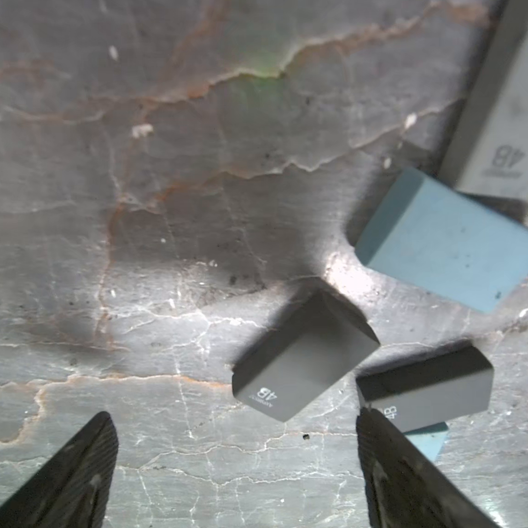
Q1. What's the spacing between the jaw tips and the dark eraser near <304, 362>?
A1. Right now, the dark eraser near <304, 362> is 2.9 cm from the gripper tips.

